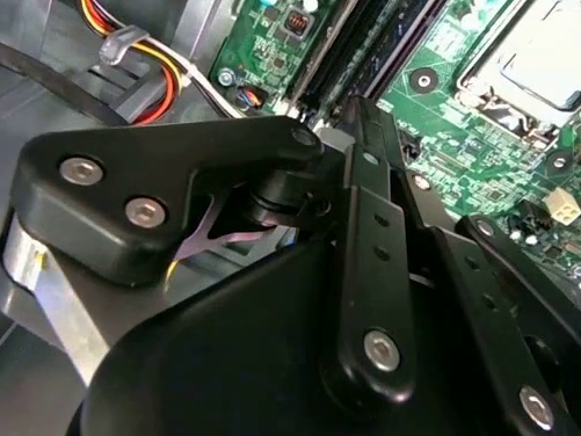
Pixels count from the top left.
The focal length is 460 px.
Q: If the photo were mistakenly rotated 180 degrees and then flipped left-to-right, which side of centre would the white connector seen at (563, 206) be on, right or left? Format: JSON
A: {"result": "right"}
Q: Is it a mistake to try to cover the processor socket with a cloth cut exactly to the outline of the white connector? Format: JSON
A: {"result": "yes"}
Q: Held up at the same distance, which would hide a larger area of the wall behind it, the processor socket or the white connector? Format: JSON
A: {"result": "the processor socket"}
